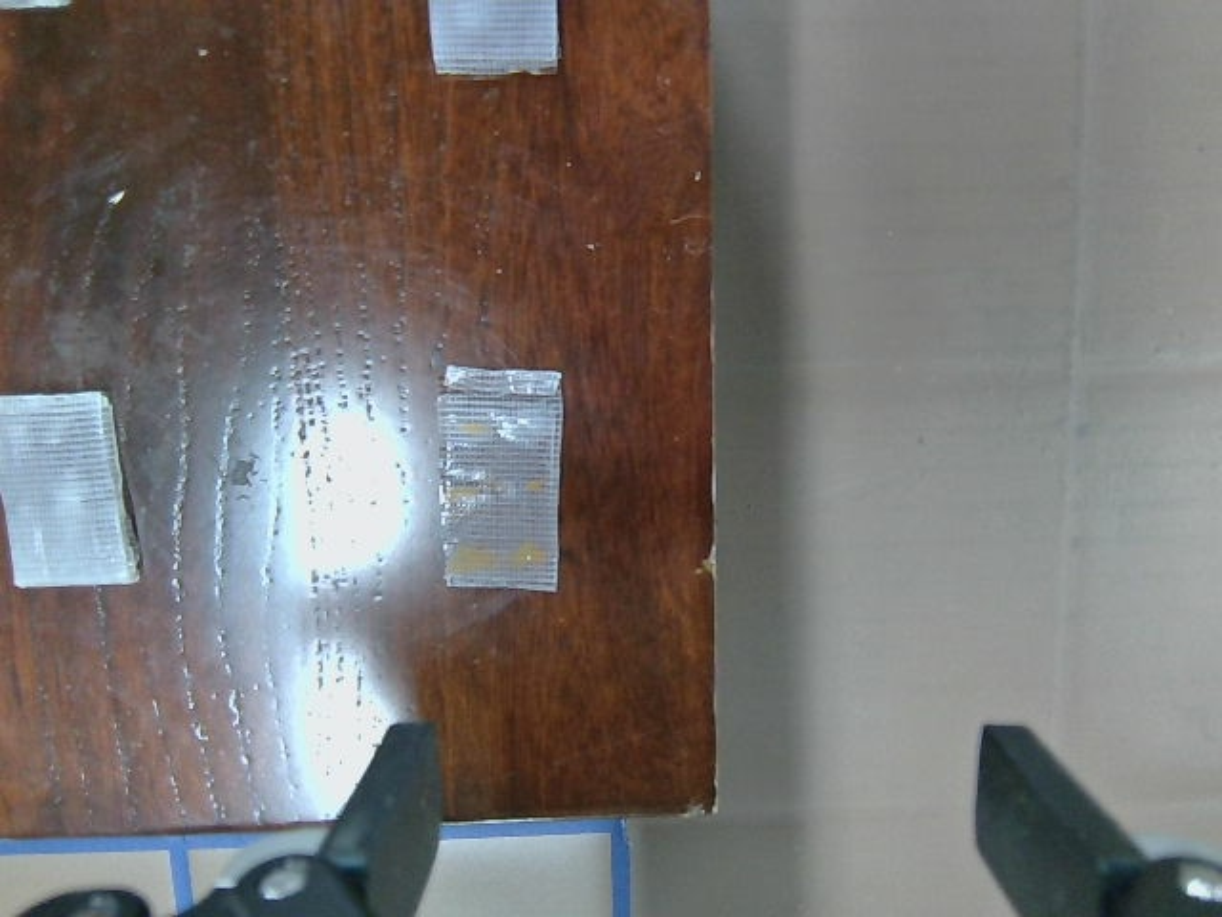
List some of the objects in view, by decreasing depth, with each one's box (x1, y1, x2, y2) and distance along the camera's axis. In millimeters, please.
1. silver tape piece: [0, 392, 139, 588]; 237 mm
2. silver tape piece: [437, 367, 563, 592]; 235 mm
3. brown wooden board: [0, 0, 714, 835]; 228 mm
4. silver tape piece: [430, 0, 559, 76]; 221 mm

